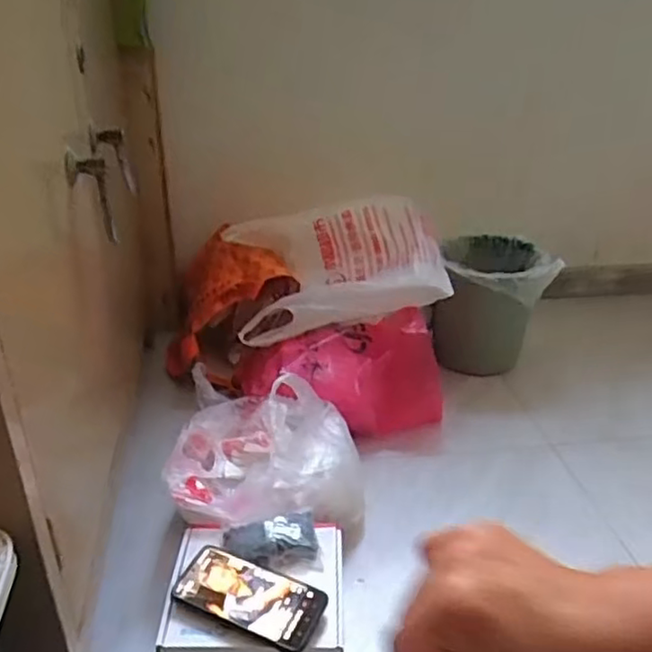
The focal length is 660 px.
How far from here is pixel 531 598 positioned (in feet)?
0.969

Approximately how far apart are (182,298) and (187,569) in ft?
3.019

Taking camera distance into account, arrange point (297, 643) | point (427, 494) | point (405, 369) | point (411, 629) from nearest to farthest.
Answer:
point (411, 629) < point (297, 643) < point (427, 494) < point (405, 369)

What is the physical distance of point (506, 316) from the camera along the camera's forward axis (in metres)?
1.324

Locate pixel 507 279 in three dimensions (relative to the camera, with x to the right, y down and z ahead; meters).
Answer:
(0.349, -0.088, 1.277)

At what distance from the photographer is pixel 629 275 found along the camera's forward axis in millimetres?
1824

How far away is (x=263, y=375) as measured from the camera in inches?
43.71

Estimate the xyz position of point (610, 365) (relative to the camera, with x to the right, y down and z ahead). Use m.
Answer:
(0.639, 0.090, 1.490)

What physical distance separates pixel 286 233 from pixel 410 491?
1.853ft

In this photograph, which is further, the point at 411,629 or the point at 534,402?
the point at 534,402

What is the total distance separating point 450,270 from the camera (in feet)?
4.091

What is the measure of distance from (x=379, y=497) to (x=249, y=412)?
0.789ft

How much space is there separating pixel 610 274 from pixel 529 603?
1704 millimetres

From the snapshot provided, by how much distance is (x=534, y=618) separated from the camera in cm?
29.0

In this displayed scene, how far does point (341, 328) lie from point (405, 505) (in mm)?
348

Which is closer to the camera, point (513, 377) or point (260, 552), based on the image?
point (260, 552)

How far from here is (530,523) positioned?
1059 millimetres

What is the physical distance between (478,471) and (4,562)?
79.4 cm

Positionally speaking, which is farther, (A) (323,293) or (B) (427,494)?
(A) (323,293)

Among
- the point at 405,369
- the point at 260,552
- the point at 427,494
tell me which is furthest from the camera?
the point at 405,369

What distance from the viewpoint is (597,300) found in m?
1.770

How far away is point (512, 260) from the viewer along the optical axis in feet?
4.585

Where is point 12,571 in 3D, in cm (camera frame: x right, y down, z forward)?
(-24.6, 19.2, 51.0)
